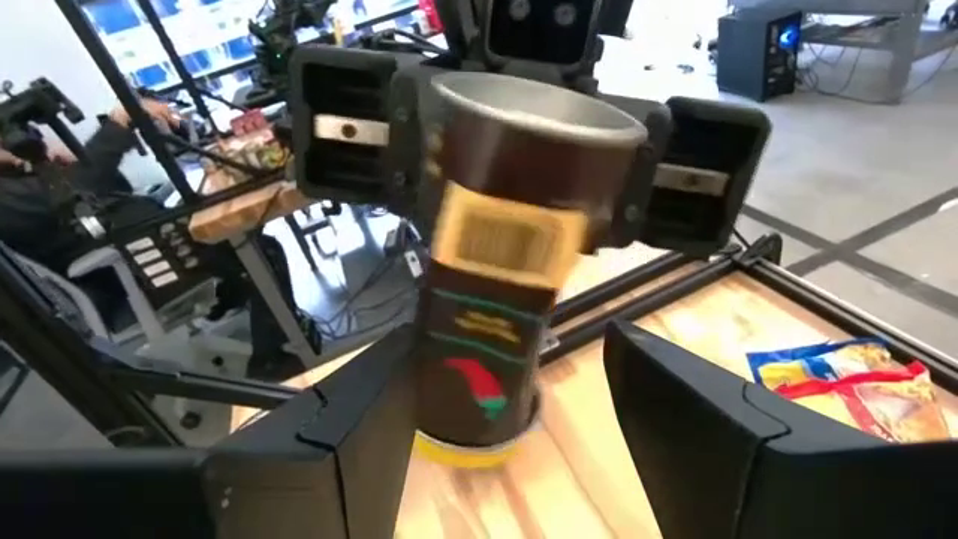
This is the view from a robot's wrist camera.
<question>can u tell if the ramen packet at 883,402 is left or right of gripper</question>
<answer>right</answer>
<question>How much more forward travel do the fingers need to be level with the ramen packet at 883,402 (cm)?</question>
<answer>21.0 centimetres</answer>
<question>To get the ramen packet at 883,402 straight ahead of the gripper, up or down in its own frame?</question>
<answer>down</answer>
